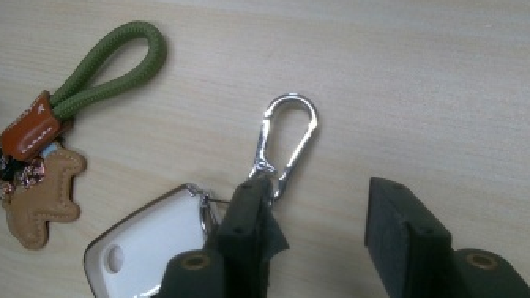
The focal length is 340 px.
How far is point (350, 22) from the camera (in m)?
0.138
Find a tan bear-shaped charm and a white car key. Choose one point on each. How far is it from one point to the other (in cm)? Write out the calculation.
Tan bear-shaped charm: at (38, 201), depth ≈ 17.9 cm
White car key: at (152, 256), depth ≈ 15.0 cm
Gap across the image ≈ 7.5 cm
Depth gap = 17.9 - 15.0 = 2.9 cm
Distance = √(gap across the image² + depth gap²) = √(7.5² + 2.9²) = 8.0 cm
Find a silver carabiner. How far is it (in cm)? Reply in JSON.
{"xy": [286, 141], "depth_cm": 14.6}
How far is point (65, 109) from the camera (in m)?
0.170
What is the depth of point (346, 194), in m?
0.139
